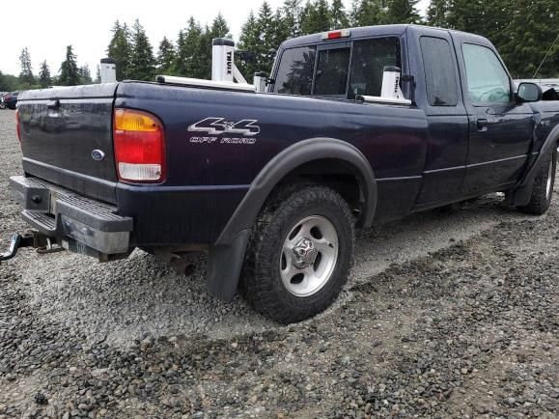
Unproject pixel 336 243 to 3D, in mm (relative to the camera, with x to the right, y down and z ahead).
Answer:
(382, 230, 3155)

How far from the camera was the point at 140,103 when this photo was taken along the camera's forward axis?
2211 mm

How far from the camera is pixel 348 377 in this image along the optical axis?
2.47 metres

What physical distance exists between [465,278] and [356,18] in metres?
67.0

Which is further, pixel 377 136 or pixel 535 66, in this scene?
pixel 535 66

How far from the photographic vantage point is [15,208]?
5721mm

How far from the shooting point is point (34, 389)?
7.67 feet

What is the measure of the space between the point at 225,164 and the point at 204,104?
0.32m

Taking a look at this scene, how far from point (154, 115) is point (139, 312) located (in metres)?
1.50

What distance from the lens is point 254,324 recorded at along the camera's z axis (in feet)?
9.91

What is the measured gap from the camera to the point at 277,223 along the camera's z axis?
2743mm

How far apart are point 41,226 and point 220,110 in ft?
4.05

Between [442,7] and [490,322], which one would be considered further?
[442,7]

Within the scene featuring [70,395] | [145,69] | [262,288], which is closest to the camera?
[70,395]

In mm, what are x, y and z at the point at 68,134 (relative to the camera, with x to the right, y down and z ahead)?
(-1206, -427, 2685)

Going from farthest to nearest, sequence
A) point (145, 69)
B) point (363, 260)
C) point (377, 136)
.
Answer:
point (145, 69)
point (363, 260)
point (377, 136)

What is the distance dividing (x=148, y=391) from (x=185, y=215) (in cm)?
90

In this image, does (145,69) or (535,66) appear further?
(145,69)

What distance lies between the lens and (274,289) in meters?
2.79

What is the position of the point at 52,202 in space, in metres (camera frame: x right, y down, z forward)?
(-1.35, -0.04, 2.79)

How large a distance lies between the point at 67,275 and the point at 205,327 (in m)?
1.42

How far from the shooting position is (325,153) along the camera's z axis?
287 centimetres

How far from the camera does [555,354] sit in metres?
2.68
